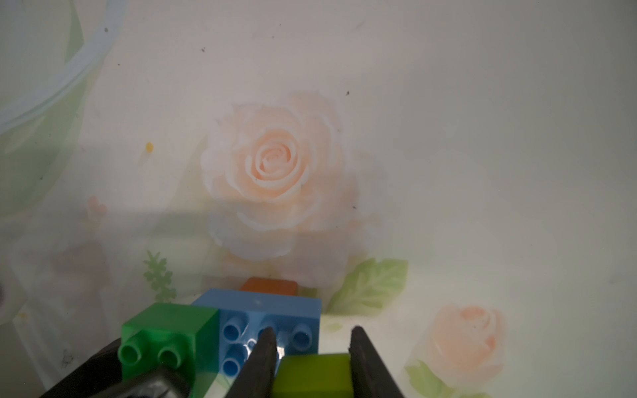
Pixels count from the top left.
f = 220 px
Given point (310, 14) and point (101, 114), return the one farther from the camera. -> point (101, 114)
distance camera point (405, 249)
(Unit: centimeters) -> 13.5 cm
Find the distance between point (547, 74) and the camera. (Unit: centimeters) -> 11.9 cm
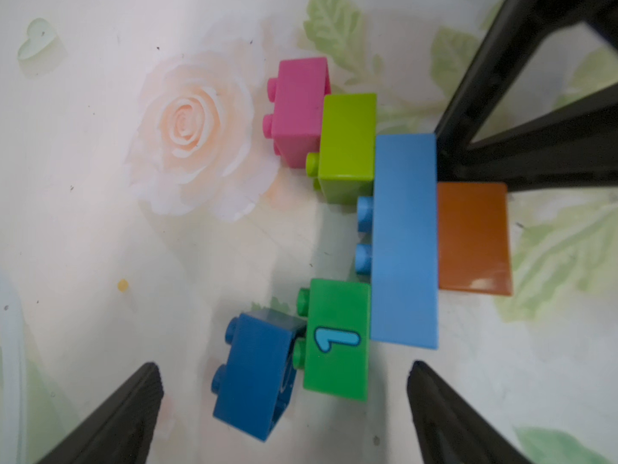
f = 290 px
Given point (469, 415) and point (159, 132), return the one farther from the camera. -> point (159, 132)
distance camera point (85, 266)
(Unit: centimeters) -> 15.1 cm
Find the distance between point (246, 391) and the camera. (Unit: centimeters) -> 9.9 cm
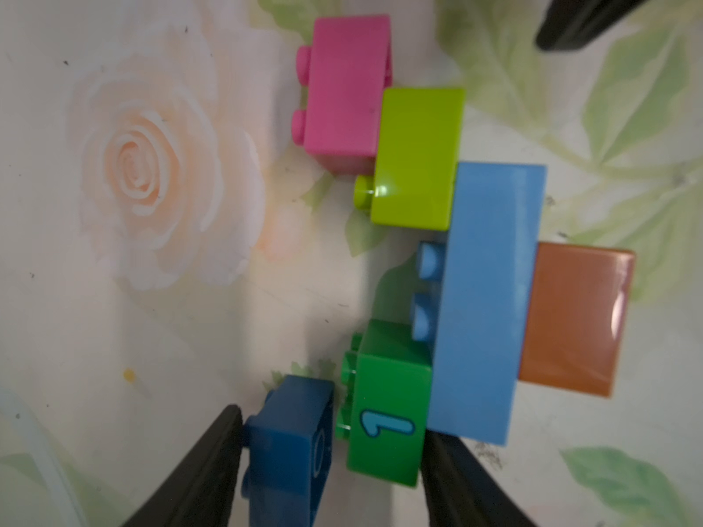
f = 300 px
Given point (131, 277) and point (588, 211), return the one farther from the camera. -> point (131, 277)
distance camera point (356, 161)
(Unit: centimeters) -> 8.6 cm
Find the distance between point (363, 85) and the camera. (Unit: centimeters) -> 7.7 cm
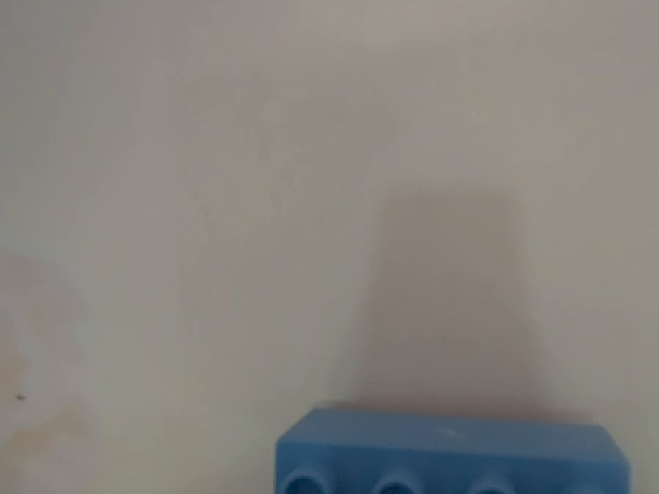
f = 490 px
distance camera point (452, 390)
(Unit: centimeters) -> 11.2 cm
Find the distance between point (96, 149) and the camera. (Unit: centimeters) -> 13.3 cm
